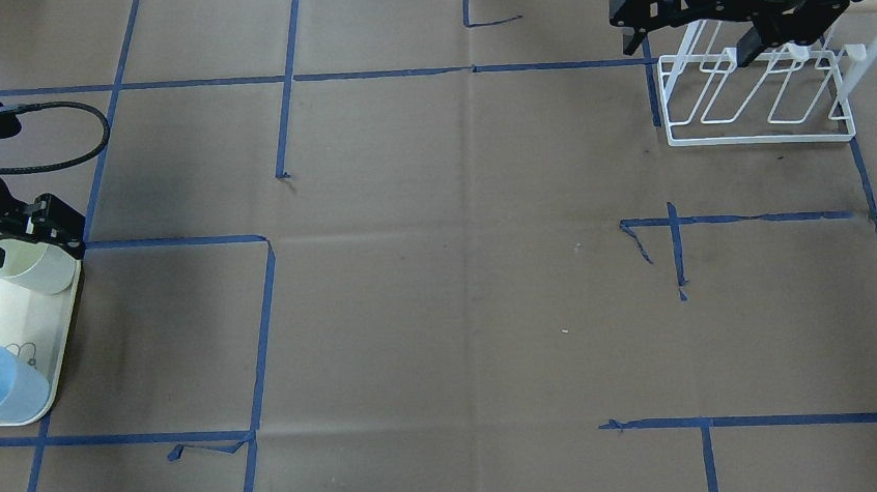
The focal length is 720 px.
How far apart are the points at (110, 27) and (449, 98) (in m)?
0.513
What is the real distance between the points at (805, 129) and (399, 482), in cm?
65.5
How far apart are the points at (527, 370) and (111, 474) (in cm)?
46.9
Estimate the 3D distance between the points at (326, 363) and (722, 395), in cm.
44.1
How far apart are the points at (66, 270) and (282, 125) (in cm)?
31.5
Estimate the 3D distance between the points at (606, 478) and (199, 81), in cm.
73.4
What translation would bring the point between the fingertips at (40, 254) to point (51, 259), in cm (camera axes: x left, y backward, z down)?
0.3, -2.5, 0.6
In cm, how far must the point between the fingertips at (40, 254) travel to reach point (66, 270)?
5.8
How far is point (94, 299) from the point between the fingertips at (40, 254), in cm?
9.2
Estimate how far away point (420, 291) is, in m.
0.857
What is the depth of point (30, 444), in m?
0.804
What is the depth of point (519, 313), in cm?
83.6
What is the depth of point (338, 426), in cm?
79.6
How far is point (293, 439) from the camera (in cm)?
79.3
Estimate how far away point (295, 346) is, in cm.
83.5
